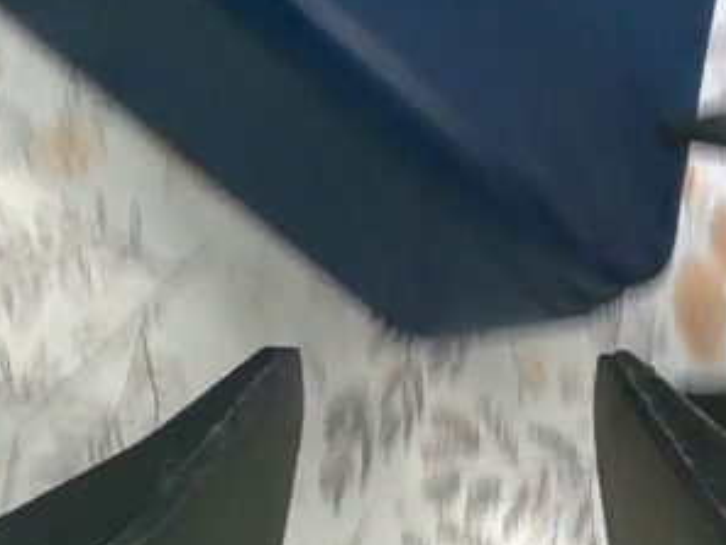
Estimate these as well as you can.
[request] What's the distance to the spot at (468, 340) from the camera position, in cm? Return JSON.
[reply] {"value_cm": 30.4}
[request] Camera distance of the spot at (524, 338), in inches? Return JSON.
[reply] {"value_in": 12.6}
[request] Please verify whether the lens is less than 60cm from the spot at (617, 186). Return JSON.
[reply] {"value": true}
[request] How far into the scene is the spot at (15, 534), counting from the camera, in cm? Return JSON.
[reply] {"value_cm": 8.6}
